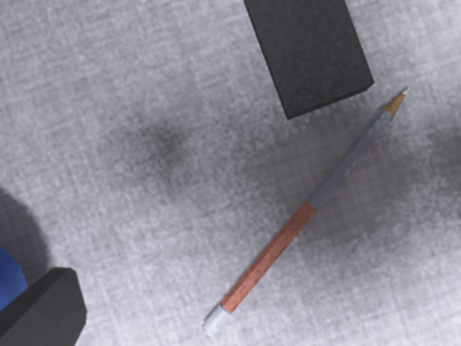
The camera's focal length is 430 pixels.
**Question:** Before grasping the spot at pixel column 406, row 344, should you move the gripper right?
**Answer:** Yes

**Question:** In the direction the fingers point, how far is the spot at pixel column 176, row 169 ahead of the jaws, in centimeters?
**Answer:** 10.5 centimeters

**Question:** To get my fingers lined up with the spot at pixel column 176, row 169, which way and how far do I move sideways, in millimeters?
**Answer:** Left 59 millimeters

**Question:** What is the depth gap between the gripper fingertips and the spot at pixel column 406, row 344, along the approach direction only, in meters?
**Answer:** 0.074 meters

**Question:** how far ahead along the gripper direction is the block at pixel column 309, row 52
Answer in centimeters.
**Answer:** 11.0 centimeters

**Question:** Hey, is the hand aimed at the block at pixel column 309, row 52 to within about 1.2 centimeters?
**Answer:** No

